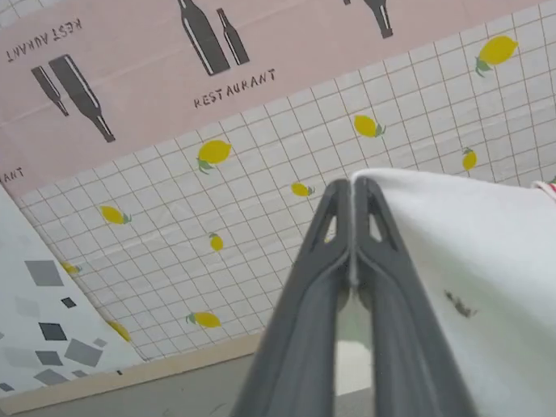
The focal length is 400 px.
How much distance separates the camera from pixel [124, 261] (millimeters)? 1031 millimeters
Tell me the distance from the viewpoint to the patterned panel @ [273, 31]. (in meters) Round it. 0.72 meters
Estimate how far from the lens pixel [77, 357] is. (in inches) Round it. 48 inches
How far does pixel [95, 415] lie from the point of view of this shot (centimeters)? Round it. 124 centimeters
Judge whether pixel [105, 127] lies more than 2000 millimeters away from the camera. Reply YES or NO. NO
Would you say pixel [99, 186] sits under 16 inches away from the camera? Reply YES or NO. NO
